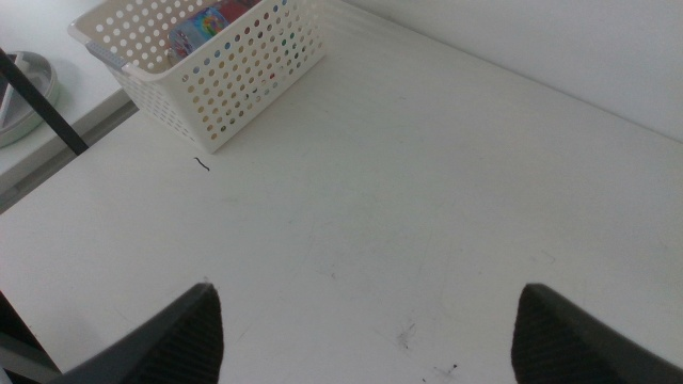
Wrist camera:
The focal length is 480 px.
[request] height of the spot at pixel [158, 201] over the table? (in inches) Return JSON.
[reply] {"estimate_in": 0.0}
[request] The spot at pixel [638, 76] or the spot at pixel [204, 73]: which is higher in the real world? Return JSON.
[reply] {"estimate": "spot at pixel [204, 73]"}
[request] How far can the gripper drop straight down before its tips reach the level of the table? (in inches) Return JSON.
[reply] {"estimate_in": 13.0}
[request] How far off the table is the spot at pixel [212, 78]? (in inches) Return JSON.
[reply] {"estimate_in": 4.1}
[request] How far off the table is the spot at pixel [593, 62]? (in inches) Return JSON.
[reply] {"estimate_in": 2.1}
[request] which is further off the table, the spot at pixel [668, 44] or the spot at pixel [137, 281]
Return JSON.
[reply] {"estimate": "spot at pixel [668, 44]"}
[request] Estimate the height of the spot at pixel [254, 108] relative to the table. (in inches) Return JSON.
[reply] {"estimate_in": 0.7}
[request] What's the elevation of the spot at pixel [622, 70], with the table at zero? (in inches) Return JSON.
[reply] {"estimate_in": 2.2}
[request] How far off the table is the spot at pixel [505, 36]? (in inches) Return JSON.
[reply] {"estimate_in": 1.8}
